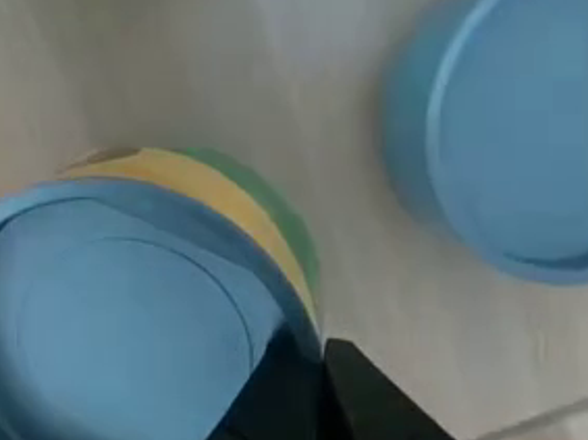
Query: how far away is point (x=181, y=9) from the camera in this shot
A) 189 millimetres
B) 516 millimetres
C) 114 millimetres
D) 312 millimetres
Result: A
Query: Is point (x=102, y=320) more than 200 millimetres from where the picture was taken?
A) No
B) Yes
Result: A
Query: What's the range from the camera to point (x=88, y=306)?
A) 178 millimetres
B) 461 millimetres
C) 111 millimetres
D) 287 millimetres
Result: C
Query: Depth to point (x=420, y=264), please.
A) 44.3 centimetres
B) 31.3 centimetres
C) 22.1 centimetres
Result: C
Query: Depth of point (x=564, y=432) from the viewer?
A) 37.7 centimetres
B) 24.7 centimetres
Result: B
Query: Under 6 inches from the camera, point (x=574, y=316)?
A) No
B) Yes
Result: A
